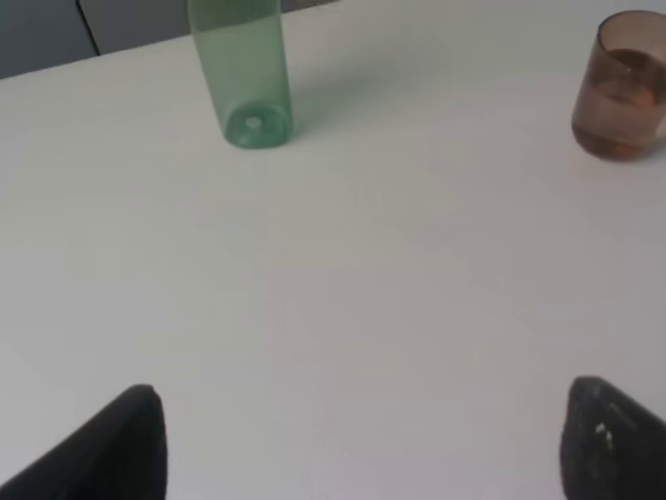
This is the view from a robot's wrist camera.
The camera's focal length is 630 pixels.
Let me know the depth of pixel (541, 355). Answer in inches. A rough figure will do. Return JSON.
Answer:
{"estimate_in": 16}
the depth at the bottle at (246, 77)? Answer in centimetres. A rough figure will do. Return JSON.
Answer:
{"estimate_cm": 47}
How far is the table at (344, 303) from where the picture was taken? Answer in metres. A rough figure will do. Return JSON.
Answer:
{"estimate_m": 0.44}
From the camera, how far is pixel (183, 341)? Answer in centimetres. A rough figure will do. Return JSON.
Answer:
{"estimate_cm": 43}
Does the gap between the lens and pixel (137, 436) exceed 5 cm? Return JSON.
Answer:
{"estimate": true}
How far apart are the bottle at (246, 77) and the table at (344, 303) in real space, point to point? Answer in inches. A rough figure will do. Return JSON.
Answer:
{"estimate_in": 7}
